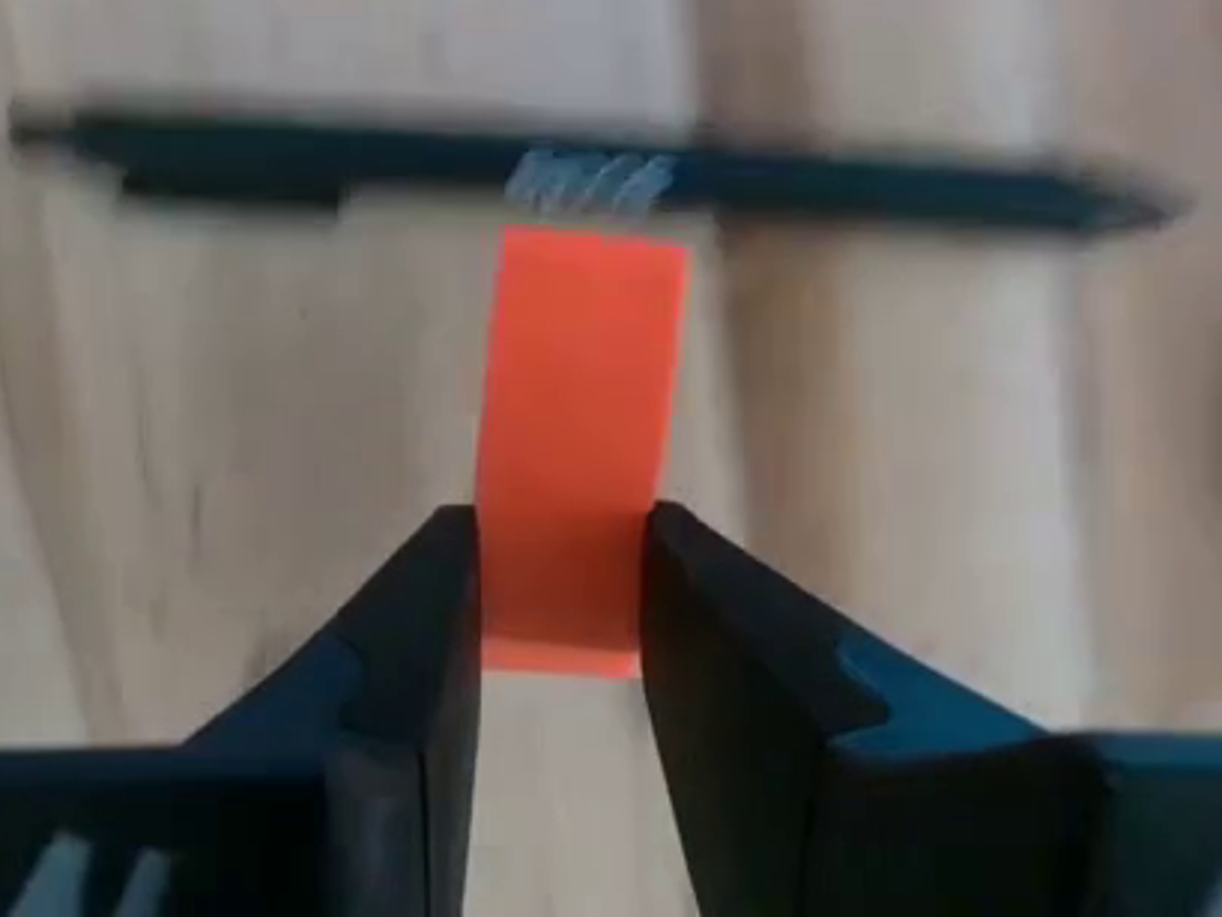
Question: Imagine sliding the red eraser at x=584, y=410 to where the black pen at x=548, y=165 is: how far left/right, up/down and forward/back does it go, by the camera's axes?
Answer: Left 0.1 cm / up 3.1 cm / forward 2.9 cm.

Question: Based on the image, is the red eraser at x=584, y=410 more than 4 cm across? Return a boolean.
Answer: False

